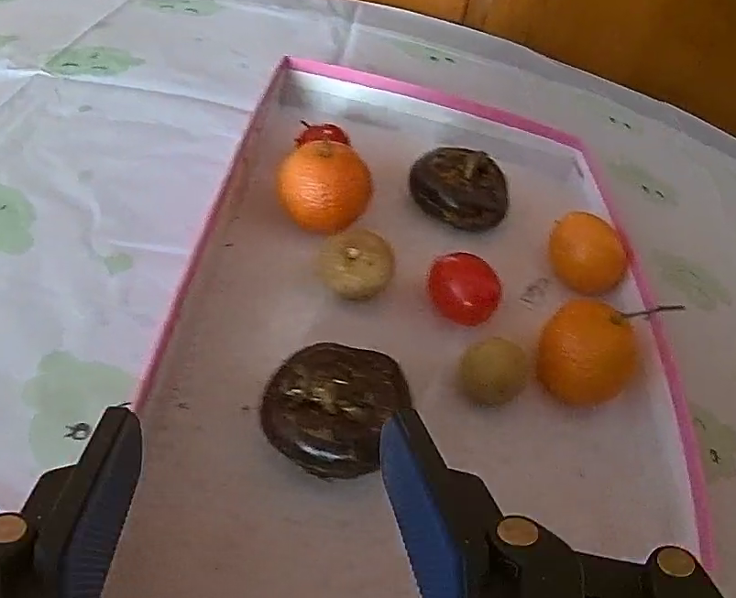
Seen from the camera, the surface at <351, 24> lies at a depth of 0.424 meters.
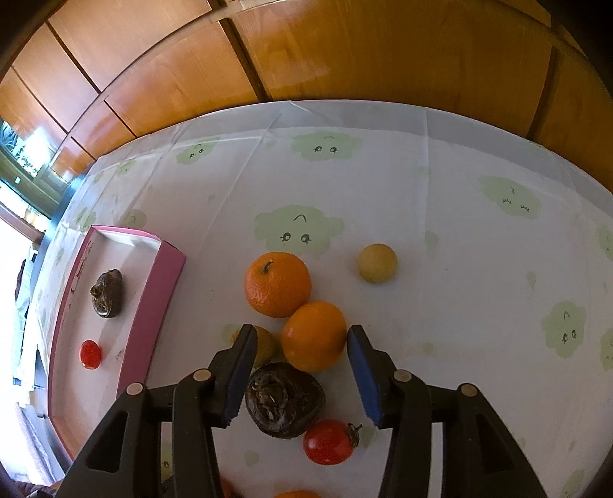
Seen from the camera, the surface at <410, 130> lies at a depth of 0.183 meters.
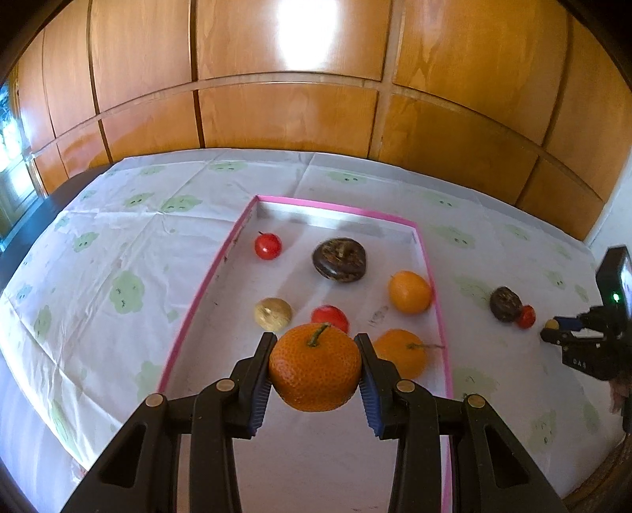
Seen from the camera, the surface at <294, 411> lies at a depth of 0.146 meters.
